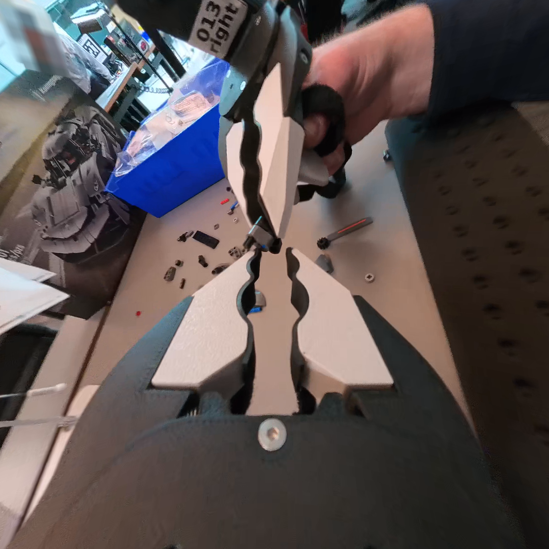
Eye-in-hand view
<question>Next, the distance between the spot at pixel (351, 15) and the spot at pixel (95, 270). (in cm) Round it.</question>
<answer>257 cm</answer>
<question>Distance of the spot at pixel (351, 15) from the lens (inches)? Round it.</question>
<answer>70 in</answer>
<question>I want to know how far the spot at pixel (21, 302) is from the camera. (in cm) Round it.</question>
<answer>23 cm</answer>
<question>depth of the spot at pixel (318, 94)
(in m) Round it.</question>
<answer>0.14 m</answer>
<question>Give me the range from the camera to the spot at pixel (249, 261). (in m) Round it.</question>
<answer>0.12 m</answer>
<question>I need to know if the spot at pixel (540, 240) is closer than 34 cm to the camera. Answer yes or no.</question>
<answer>yes</answer>
